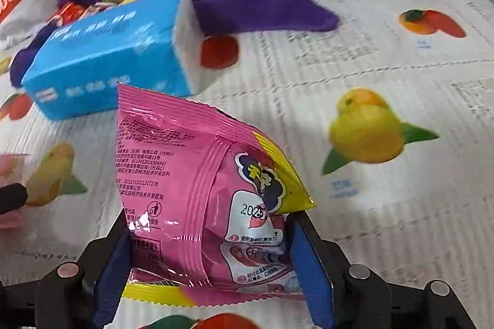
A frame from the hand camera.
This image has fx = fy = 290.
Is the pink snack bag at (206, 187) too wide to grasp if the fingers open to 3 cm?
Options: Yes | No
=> Yes
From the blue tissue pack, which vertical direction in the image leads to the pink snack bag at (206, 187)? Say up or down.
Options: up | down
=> down
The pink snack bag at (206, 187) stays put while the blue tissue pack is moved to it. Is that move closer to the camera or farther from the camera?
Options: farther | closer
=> closer
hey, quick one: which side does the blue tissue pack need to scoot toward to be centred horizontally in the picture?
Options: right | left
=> right
